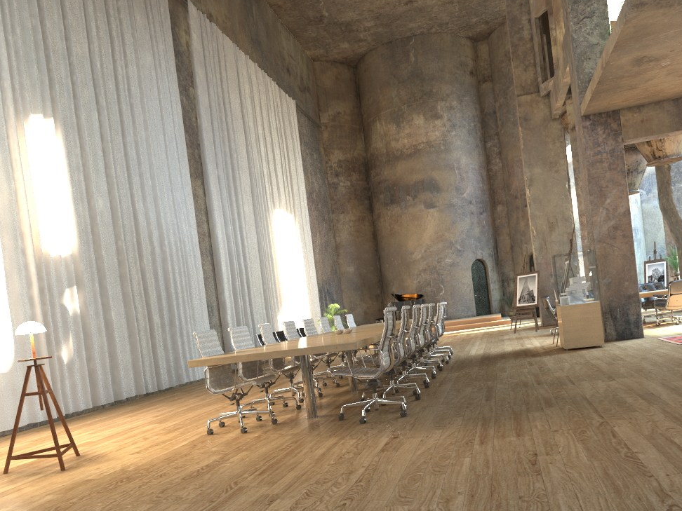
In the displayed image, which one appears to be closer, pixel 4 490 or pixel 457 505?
pixel 457 505

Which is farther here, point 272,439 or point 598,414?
point 272,439

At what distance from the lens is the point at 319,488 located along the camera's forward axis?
3.47 meters

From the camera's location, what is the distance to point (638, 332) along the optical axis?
10291 mm

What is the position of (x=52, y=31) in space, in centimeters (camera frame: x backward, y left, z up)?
(-1001, 441, 338)

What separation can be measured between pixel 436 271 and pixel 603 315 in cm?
1411

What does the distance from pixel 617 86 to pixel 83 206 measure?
831 centimetres

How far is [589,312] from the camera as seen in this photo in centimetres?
965

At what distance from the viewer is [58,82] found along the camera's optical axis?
9.90m

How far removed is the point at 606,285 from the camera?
34.4 feet

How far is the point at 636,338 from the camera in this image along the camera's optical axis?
33.8 feet

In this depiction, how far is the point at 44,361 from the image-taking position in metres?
8.40

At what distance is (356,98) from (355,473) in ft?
82.5

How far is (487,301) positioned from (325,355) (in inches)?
698

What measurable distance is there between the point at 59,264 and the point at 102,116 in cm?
302

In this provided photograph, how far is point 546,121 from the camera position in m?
17.6

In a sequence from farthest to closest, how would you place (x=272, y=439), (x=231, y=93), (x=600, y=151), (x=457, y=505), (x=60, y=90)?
(x=231, y=93) → (x=600, y=151) → (x=60, y=90) → (x=272, y=439) → (x=457, y=505)

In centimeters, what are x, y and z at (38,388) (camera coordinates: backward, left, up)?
(-531, 264, -116)

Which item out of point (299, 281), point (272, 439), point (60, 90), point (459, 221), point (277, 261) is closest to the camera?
point (272, 439)

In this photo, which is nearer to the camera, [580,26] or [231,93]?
[580,26]

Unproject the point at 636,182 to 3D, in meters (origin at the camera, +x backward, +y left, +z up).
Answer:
(-18.98, -8.91, 2.18)

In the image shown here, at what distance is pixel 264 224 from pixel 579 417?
13782mm

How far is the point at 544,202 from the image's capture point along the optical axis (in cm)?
1751
